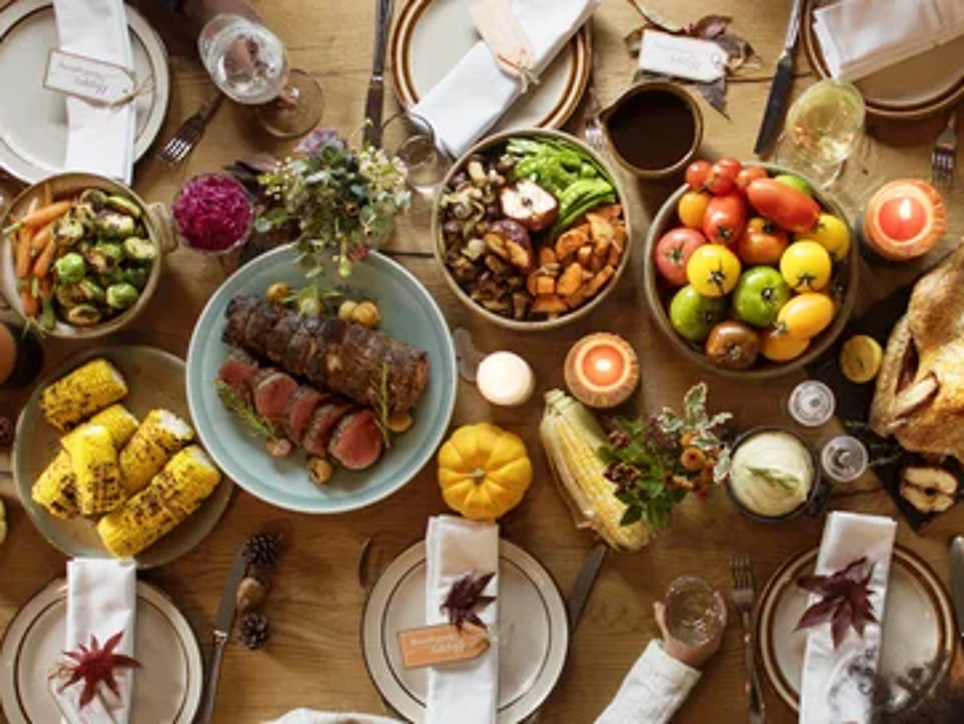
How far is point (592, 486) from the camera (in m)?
2.189
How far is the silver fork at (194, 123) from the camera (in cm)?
234.4
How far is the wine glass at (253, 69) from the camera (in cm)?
226.2
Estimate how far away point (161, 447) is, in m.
2.217
